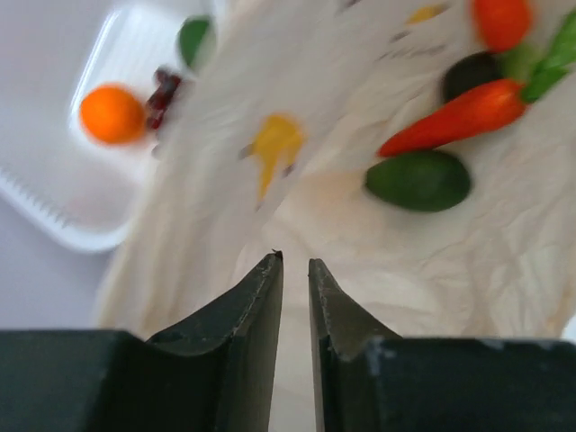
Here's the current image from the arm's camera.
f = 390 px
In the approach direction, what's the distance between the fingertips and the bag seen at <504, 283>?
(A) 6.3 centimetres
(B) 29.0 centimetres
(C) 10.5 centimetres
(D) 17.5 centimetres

C

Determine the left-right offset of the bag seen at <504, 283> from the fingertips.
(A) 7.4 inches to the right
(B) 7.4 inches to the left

A

